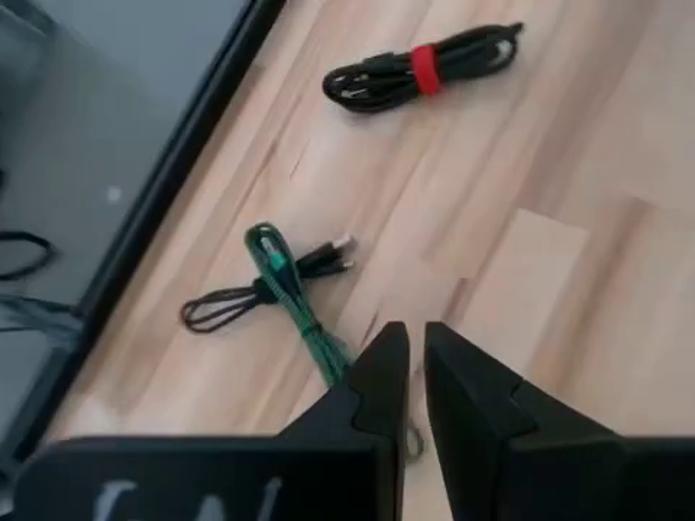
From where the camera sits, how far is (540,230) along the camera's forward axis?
26.6 cm

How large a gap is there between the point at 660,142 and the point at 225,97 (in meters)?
0.320

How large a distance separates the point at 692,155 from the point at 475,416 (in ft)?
0.847

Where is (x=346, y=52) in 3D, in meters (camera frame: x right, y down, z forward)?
(0.000, -0.161, 0.364)

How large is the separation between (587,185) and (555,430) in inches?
9.52

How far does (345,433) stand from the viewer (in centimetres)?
5.9

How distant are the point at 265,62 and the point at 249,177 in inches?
4.15

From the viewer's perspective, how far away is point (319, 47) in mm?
377

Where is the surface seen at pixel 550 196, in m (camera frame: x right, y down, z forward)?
(0.120, -0.038, 0.269)

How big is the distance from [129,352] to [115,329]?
0.088ft

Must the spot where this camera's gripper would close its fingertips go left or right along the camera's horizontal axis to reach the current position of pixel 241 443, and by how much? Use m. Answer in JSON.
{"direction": "left", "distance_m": 0.025}

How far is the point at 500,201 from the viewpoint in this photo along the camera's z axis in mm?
281

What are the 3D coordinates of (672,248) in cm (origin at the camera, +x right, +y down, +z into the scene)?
(17.2, -0.7, 23.6)

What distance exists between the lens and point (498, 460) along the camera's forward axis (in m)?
0.060

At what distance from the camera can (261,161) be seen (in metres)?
0.366

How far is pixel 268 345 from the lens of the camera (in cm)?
31.6

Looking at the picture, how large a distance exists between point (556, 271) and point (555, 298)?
0.016 m

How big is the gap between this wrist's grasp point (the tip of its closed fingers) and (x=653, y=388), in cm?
18.2

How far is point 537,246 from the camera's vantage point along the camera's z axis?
0.264 metres

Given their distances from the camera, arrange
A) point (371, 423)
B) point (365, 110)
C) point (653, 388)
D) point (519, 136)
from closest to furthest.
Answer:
point (371, 423)
point (653, 388)
point (519, 136)
point (365, 110)

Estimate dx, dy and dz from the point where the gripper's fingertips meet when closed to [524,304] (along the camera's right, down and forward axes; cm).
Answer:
(8.4, 0.5, 15.0)

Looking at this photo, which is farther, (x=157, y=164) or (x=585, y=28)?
(x=157, y=164)

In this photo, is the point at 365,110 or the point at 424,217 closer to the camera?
the point at 424,217

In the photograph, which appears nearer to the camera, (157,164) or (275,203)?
(275,203)

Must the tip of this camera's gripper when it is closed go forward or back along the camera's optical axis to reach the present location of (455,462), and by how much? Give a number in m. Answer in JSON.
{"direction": "back", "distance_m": 0.028}

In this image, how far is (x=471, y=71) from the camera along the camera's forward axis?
0.299 metres

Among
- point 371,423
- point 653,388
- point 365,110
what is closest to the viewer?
point 371,423
